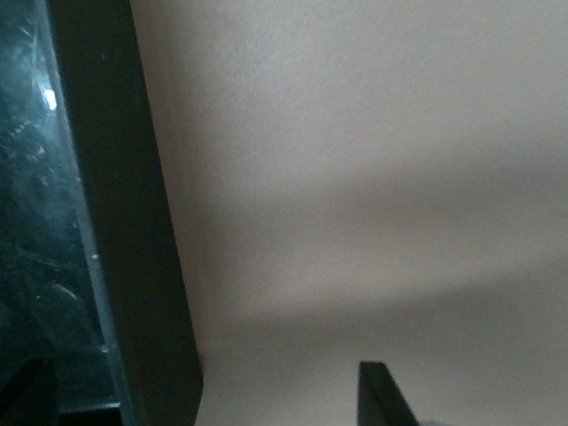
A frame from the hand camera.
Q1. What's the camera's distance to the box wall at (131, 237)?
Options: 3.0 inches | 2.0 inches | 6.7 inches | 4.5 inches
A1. 6.7 inches

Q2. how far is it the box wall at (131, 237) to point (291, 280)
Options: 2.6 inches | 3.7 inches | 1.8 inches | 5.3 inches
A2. 3.7 inches

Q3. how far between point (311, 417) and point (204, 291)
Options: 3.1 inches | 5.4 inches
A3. 3.1 inches

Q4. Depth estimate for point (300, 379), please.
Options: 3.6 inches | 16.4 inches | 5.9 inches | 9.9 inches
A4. 9.9 inches

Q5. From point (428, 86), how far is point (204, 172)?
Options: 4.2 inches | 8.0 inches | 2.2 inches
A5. 4.2 inches

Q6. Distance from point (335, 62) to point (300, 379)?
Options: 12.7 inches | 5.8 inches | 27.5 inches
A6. 5.8 inches

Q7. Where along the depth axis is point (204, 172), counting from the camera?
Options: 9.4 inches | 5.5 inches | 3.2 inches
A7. 9.4 inches

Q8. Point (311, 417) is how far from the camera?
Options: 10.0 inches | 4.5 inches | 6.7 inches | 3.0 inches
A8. 10.0 inches

